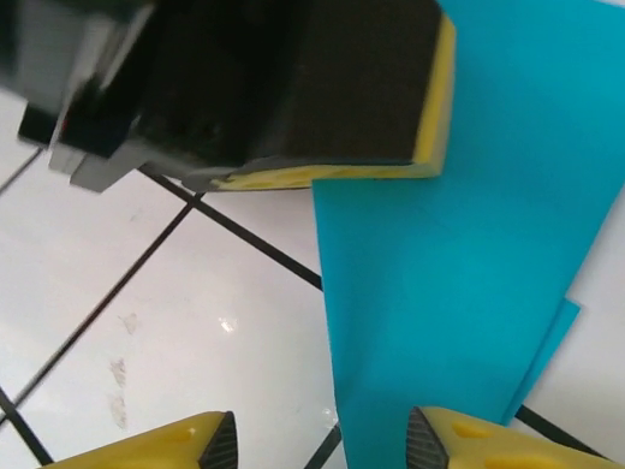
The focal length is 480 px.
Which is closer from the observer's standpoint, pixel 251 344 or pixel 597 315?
pixel 597 315

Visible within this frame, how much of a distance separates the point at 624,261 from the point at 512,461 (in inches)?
3.55

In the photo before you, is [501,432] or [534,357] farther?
[534,357]

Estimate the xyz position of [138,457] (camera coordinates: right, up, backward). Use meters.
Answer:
(-0.026, -0.034, -0.069)

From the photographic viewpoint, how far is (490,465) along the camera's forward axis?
67mm

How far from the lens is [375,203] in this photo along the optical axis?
16.0 cm

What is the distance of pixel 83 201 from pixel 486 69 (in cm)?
17.2

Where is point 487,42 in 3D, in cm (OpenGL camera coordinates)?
(6.4, 7.0, -17.6)

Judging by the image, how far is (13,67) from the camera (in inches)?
2.95

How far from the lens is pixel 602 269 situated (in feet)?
0.43

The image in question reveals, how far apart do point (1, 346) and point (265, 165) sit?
0.511 feet

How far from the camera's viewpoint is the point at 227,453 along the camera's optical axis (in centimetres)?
8.8

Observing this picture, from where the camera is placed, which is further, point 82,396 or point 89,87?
point 82,396

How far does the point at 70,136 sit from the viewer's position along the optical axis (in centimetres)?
8.8

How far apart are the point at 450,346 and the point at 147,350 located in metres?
0.10

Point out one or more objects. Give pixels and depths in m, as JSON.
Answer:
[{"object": "paper plane", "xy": [469, 207], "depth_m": 0.152}]

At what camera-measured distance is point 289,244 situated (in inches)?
6.55

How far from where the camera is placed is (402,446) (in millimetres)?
123
